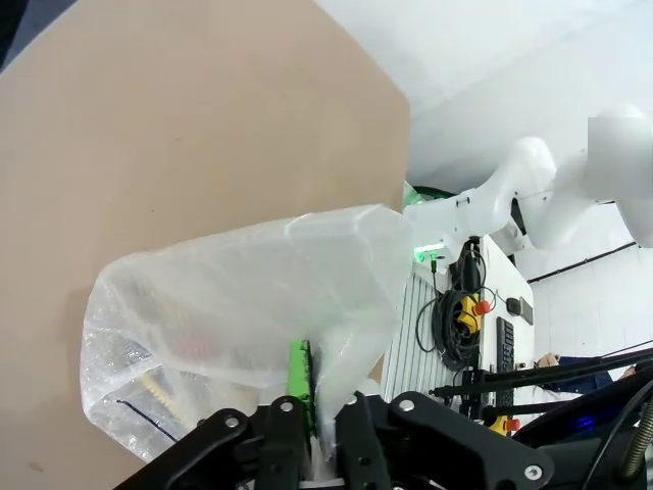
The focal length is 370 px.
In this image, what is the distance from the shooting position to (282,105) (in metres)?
0.472

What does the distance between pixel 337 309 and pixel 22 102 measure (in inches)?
13.27

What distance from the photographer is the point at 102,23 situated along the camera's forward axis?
29.6 centimetres

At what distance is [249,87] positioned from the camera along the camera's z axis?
1.431 feet

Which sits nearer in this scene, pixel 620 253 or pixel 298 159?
pixel 298 159

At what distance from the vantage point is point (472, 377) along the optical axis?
3.056ft

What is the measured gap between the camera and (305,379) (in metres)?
0.115

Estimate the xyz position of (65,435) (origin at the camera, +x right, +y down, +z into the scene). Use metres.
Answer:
(-0.216, 0.154, 0.225)

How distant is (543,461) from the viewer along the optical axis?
66mm

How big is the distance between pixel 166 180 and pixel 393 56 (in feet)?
3.937

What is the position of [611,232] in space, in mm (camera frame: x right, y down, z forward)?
(2373, -150, 2422)

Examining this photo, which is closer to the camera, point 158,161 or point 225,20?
point 158,161

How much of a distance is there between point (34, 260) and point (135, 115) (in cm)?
17.3

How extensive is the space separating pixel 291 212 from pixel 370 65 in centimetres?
40.9

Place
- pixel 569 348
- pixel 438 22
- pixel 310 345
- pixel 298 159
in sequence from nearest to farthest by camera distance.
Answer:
pixel 310 345
pixel 298 159
pixel 438 22
pixel 569 348

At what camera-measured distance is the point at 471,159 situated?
174.1cm

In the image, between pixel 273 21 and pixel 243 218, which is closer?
pixel 243 218

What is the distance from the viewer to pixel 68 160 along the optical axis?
268mm

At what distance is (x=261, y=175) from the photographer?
0.429 metres

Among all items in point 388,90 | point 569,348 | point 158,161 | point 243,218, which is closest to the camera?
point 158,161

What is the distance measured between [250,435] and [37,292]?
0.258 metres

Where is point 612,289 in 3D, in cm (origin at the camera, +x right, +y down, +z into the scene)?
(228.3, 31.1, 230.7)

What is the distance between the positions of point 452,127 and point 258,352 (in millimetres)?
1642
